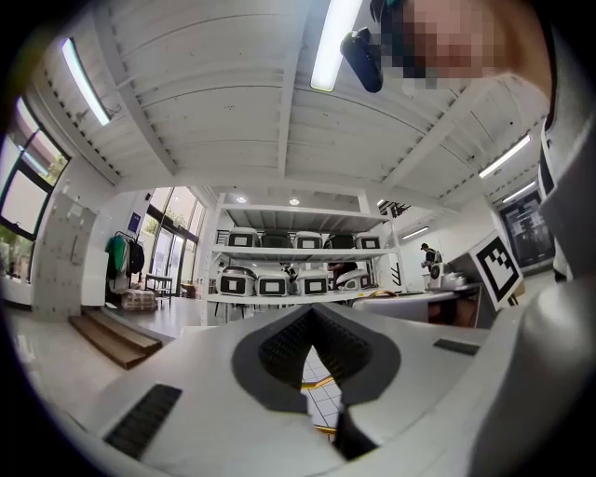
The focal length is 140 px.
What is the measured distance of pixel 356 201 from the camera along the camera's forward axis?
161.47 inches

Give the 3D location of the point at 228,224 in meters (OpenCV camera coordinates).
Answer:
(-2.742, -0.450, 4.707)

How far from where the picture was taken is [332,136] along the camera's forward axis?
5.113 ft

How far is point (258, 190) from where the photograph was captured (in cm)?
412.2

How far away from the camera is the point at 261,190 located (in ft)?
13.604

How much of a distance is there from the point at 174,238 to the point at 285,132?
4.389 metres

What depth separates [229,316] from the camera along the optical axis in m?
1.315

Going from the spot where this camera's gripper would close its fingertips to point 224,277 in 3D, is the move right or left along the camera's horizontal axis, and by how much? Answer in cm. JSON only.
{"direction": "left", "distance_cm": 69.1}

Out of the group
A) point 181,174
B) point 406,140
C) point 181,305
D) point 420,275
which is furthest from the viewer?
point 420,275

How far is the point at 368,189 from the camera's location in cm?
228.5

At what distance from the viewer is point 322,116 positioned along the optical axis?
130.1cm

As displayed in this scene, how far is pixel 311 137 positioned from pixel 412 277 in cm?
540.4

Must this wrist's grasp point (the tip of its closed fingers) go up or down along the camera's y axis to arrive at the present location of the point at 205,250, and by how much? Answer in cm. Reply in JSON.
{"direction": "down", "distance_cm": 39.6}

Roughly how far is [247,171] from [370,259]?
2215 mm

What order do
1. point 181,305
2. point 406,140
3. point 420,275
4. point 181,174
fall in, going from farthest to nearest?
point 420,275 → point 181,305 → point 181,174 → point 406,140

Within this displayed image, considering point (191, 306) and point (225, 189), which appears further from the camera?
point (225, 189)

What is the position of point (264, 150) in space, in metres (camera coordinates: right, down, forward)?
(-0.549, -1.205, 1.729)

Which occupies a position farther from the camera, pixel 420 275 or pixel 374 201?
pixel 420 275

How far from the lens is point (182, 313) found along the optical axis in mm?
2213

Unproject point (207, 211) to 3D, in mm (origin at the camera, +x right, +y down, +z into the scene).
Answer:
(-3759, -1021, 4755)

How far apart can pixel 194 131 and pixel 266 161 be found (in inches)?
42.74

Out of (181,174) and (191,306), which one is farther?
(191,306)

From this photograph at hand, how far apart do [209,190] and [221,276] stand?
446.4 centimetres

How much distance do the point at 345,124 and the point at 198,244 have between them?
17.830ft

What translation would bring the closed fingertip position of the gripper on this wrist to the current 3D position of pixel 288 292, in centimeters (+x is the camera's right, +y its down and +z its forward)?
(-15.5, 43.9, 110.1)

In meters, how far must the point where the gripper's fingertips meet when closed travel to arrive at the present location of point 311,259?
1.483

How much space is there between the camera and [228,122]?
4.110 feet
